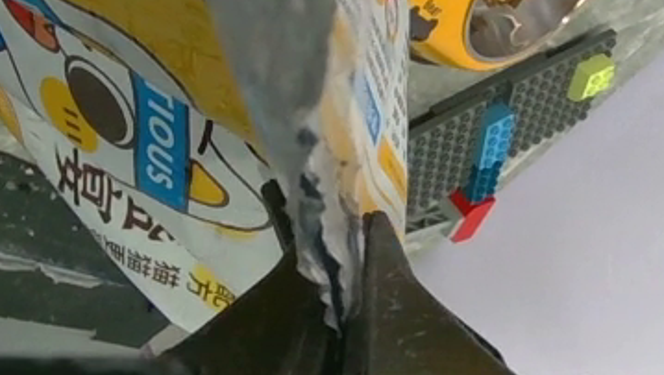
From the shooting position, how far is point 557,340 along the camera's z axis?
2.900 feet

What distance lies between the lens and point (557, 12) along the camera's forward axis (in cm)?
60.7

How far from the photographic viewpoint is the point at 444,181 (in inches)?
30.45

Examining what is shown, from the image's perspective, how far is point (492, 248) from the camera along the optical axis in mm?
944

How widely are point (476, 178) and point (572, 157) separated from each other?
0.681 feet

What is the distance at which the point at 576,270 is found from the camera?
89.6 centimetres

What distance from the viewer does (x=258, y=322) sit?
0.091 metres

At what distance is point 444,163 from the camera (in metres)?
0.740

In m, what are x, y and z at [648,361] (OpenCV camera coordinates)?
(0.337, 0.184, 0.839)

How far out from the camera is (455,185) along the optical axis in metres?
0.793

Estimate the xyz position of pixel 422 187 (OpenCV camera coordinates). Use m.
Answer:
(0.087, -0.001, 0.755)

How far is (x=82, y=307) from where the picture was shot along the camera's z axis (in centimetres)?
61.7

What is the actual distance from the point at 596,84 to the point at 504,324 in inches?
12.23

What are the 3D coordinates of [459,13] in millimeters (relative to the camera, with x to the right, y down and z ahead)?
(86, -117, 524)
